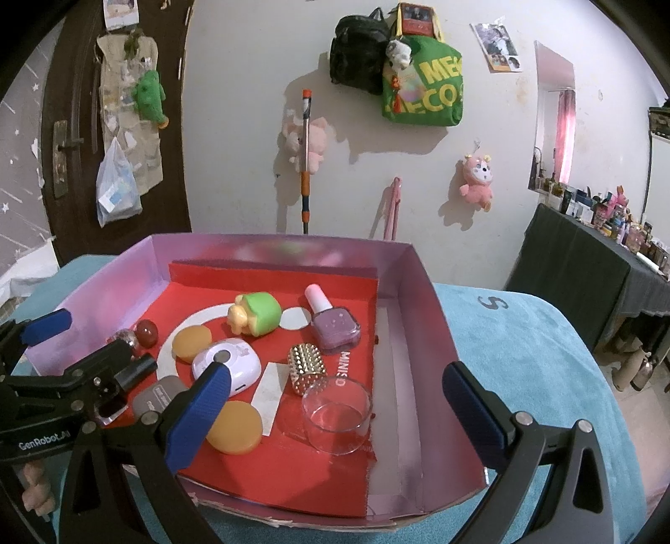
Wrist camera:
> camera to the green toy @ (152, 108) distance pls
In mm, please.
Roughly 612 mm
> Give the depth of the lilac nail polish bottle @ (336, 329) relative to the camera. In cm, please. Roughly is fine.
Roughly 20 cm
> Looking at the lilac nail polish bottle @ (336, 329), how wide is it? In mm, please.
Roughly 33 mm
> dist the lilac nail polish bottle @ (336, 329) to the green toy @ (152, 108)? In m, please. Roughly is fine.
Roughly 1.11 m
